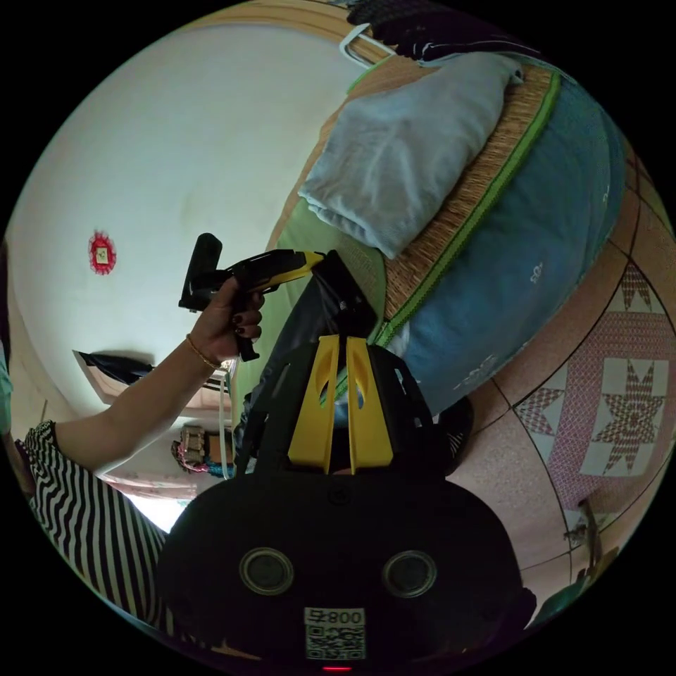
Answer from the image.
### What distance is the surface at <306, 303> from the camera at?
It's 41.1 cm away.

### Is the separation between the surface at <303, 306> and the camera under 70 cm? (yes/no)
Yes

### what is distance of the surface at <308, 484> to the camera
The surface at <308, 484> sits about 4.8 cm away.

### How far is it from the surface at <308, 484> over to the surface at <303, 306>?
Around 39.6 cm.

